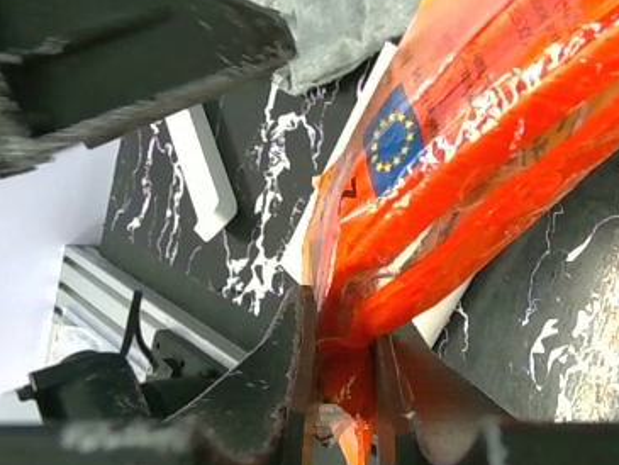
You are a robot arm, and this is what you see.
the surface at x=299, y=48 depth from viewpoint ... 453 mm
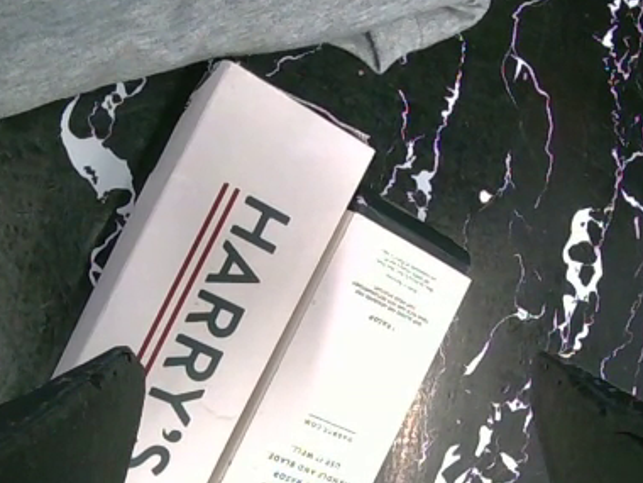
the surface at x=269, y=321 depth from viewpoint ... 219 mm
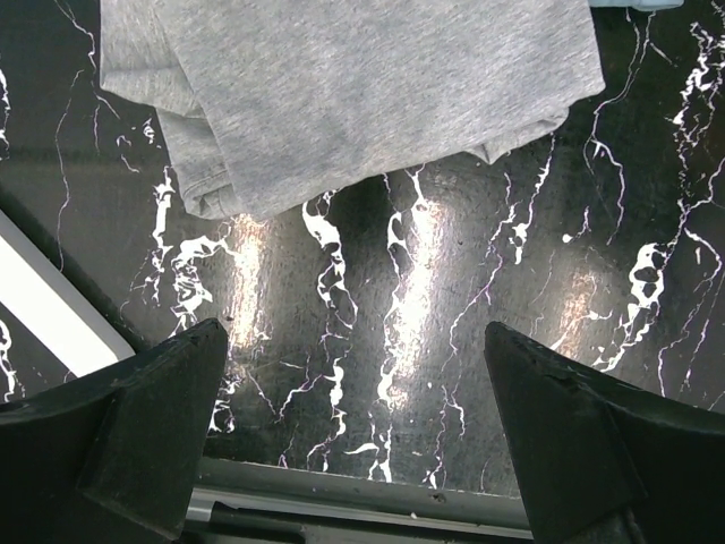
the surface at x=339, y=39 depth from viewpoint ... 229 mm
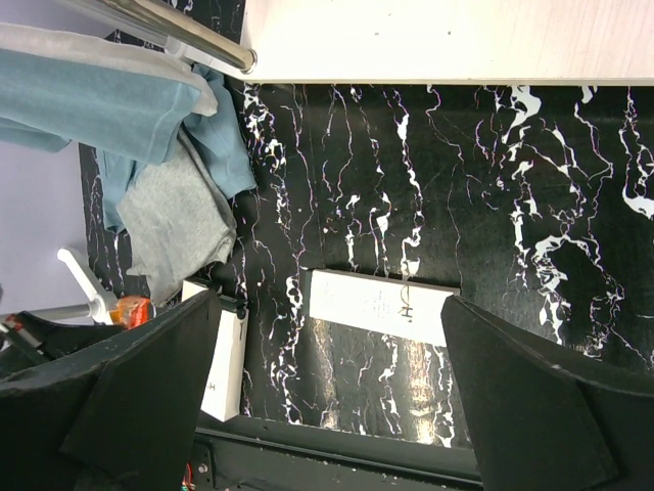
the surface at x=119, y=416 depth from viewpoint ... 81 mm
